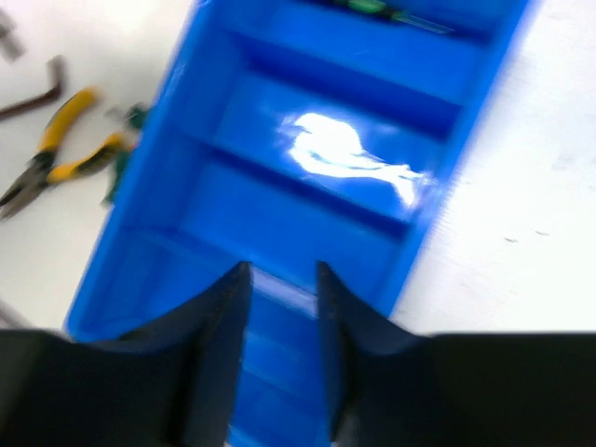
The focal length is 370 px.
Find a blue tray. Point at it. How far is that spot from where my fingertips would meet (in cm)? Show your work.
Where the fingertips would meet: at (282, 269), depth ≈ 14.9 cm
Blue tray: at (307, 130), depth ≈ 30.8 cm
Ahead = object depth - fingertip depth = 30.8 - 14.9 = 15.9 cm
Right of the fingertips ≈ 1.4 cm
Down from the fingertips ≈ -10.0 cm
Distance = √(ahead² + right² + down²) = √(15.9² + 1.4² + (-10.0)²) = 18.8 cm
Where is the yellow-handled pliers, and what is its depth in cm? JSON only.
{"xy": [42, 174], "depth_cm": 35.4}
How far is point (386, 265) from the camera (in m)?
0.291
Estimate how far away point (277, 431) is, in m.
0.245
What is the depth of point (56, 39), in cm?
36.9
